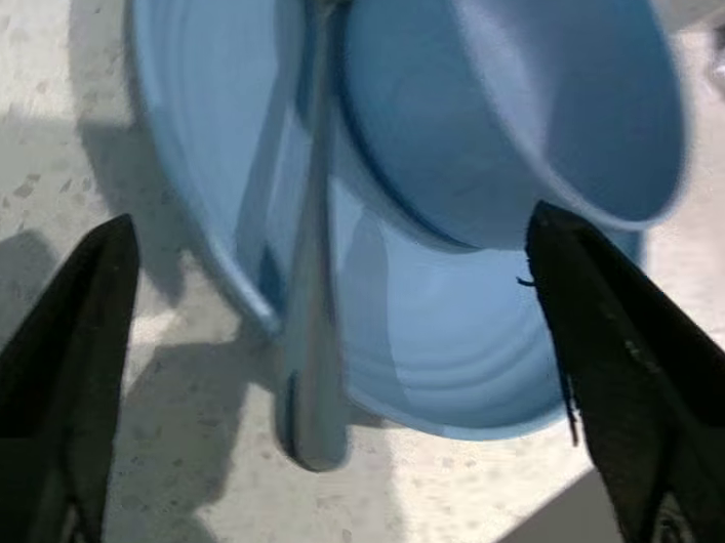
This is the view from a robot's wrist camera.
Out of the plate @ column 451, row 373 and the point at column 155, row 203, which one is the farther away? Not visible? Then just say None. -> The plate @ column 451, row 373.
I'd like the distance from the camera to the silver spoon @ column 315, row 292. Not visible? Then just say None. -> 5.9 inches.
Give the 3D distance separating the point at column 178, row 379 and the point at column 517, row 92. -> 6.6 inches.
